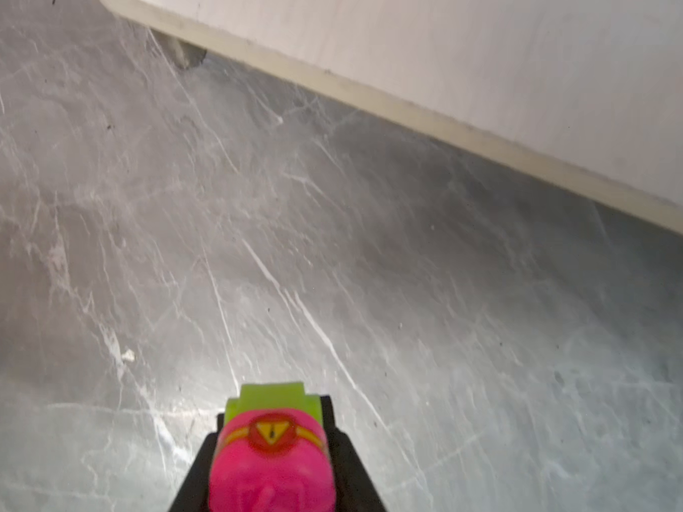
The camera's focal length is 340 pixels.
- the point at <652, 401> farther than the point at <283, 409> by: 0.126 metres
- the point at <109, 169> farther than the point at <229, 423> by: 0.105 metres
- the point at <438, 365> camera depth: 0.194 metres
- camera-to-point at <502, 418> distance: 0.197 metres
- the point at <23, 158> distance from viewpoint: 0.172 metres
